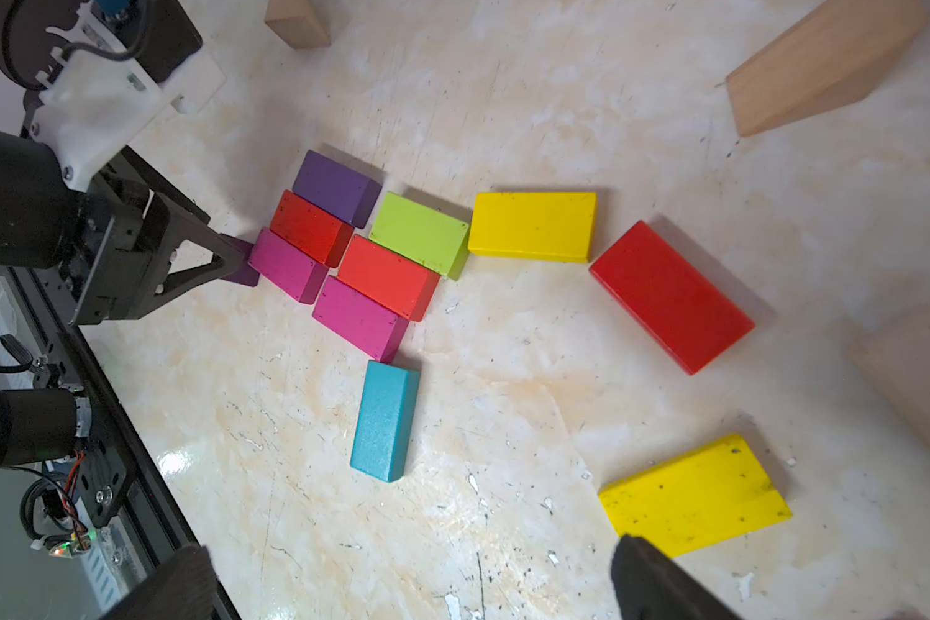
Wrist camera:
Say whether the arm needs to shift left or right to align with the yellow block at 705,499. right
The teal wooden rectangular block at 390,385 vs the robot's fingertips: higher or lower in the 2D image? Higher.
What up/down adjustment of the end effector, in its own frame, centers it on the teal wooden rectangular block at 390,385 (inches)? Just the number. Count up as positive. -1.9
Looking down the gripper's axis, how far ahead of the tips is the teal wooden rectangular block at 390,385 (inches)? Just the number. 5.5
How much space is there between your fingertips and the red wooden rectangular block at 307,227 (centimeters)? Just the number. 23.1
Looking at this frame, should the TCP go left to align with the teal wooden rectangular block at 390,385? Yes.
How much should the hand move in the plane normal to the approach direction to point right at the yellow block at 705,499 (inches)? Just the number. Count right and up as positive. (4.6, -1.8)
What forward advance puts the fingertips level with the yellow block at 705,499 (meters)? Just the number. 0.060
